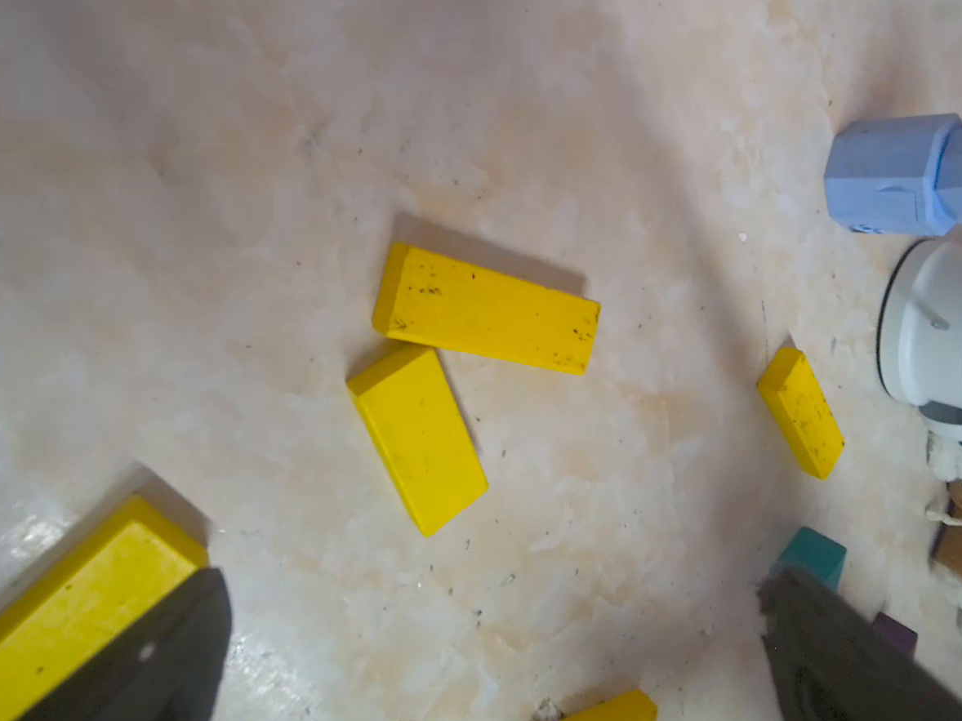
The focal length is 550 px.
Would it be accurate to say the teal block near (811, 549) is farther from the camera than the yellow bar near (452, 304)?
Yes.

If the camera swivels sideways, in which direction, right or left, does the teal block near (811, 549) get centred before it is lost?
Right.

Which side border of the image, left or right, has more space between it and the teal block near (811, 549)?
Left.

